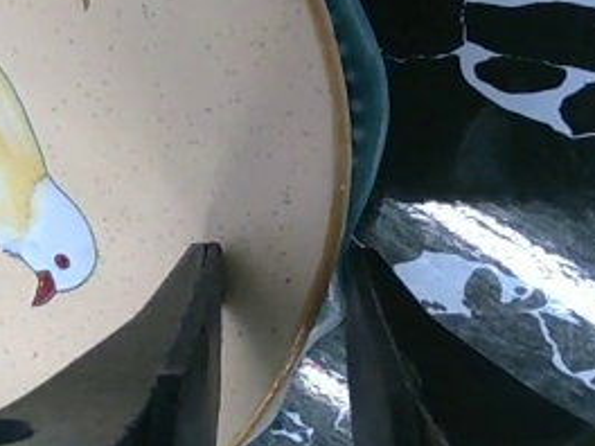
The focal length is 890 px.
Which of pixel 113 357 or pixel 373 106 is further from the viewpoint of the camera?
pixel 373 106

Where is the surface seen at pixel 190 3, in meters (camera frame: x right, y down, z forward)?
(-0.015, -0.030, 0.120)

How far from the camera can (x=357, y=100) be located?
5.07 inches

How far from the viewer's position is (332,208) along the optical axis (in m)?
0.13

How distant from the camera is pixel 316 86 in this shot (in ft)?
0.39

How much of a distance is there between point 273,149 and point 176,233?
0.03 metres

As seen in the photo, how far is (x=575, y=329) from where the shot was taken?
0.545ft

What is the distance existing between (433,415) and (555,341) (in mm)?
96

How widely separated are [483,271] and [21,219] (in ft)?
0.28

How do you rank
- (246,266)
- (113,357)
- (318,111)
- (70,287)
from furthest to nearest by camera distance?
(70,287)
(246,266)
(318,111)
(113,357)

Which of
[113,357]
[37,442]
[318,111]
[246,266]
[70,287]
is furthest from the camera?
[70,287]

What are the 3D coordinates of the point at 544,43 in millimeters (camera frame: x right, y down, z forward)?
(41, -30, 143)

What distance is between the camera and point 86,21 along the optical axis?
0.13 m

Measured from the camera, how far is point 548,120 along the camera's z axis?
149mm

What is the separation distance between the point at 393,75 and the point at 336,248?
0.132 feet

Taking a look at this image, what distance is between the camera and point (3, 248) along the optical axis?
16.5cm

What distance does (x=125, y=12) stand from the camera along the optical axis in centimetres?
12.6

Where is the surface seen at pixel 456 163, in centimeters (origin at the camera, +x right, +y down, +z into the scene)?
(2.8, -1.1, 15.8)

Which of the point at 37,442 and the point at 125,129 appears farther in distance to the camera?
the point at 125,129

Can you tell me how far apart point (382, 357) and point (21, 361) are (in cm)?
10.1

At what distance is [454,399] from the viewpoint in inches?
3.33

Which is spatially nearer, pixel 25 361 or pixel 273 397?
pixel 273 397

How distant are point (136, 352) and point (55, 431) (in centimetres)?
2.3
